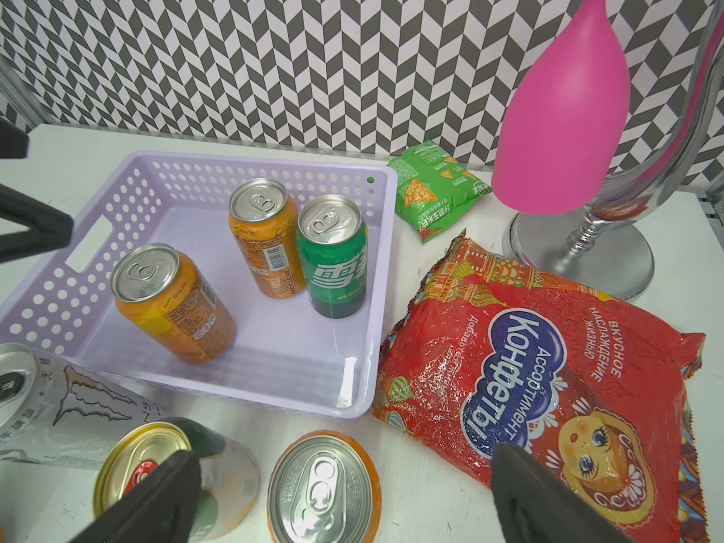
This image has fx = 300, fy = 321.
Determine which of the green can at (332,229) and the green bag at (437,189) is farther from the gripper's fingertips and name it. green bag
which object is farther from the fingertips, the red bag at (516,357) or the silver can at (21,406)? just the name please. red bag
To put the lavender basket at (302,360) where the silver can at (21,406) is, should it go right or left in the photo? left
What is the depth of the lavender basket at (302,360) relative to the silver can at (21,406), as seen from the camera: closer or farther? farther
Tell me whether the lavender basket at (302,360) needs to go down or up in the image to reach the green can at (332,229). up
